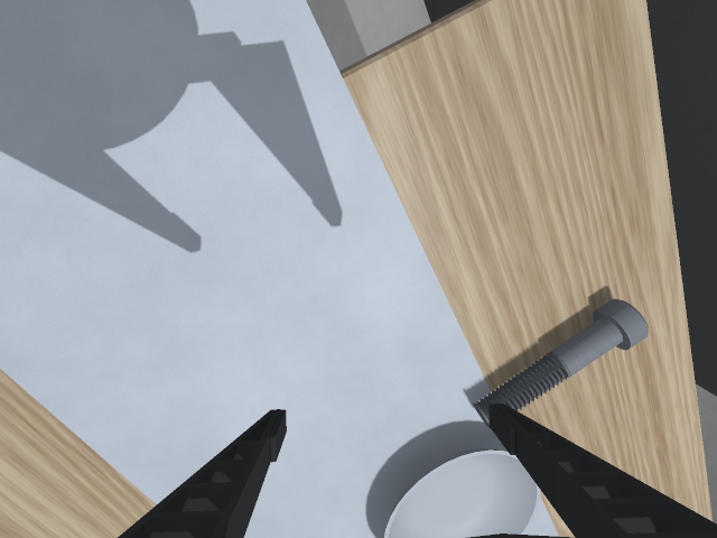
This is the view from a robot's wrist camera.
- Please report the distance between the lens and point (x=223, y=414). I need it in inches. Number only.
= 10.1
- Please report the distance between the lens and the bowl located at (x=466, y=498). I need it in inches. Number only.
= 13.1
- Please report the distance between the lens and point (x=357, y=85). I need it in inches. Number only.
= 8.5
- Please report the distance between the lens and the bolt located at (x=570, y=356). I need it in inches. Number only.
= 11.3
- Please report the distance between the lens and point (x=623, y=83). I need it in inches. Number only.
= 10.0
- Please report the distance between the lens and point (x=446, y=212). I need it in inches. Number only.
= 9.9
